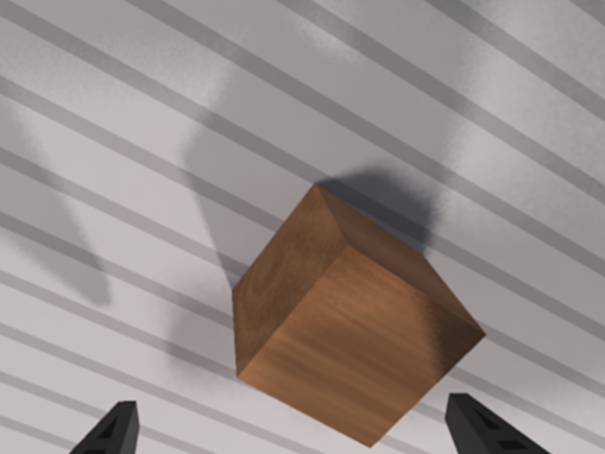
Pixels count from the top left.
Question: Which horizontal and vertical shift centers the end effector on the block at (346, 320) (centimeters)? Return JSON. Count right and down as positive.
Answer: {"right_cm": 1, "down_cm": -3}

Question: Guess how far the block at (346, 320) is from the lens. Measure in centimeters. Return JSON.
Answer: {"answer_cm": 9}

